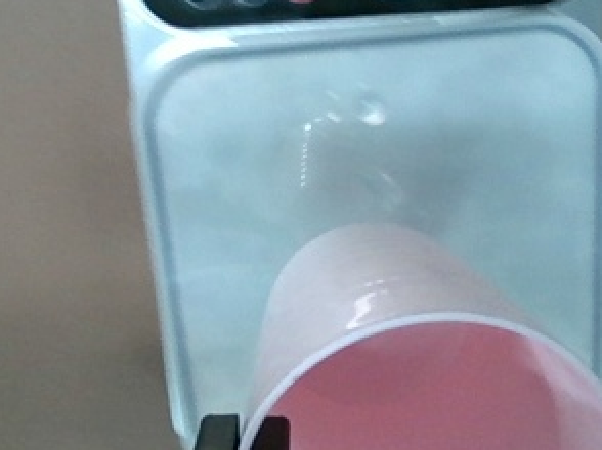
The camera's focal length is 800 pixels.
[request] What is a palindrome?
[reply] A palindrome is a word or phrase that reads the same forwards and backwards.
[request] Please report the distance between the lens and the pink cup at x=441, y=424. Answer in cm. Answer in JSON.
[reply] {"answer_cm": 20.6}
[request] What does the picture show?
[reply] A pink cup is held by dark gripper tips over a pale blue, shiny surface with rounded corners, next to a plain brown area.
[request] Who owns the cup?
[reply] Can't tell from the photo.
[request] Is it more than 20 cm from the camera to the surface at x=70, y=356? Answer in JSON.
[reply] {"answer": true}
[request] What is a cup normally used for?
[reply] Holding drinks.
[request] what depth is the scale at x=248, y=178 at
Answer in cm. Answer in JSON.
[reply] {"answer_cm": 24.0}
